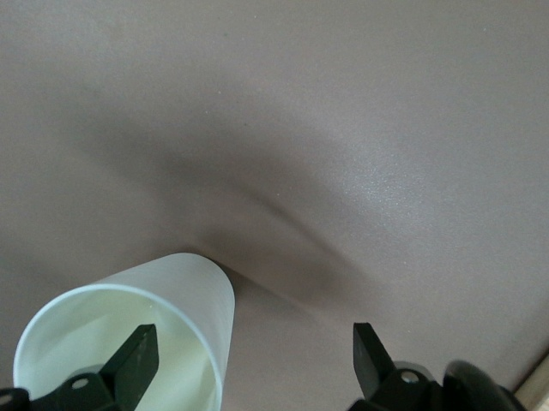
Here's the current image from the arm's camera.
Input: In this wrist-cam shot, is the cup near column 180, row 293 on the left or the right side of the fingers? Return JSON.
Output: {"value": "left"}
